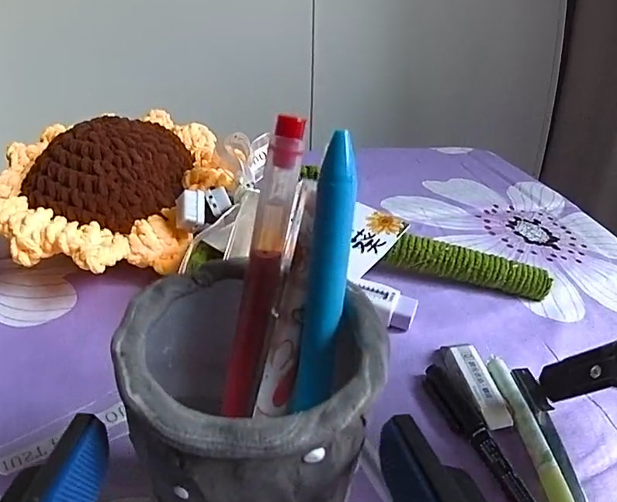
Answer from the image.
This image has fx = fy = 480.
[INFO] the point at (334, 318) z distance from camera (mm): 116
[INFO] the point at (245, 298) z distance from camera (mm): 125
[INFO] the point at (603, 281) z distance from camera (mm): 344
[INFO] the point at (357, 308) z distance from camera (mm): 119
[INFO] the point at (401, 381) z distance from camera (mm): 241
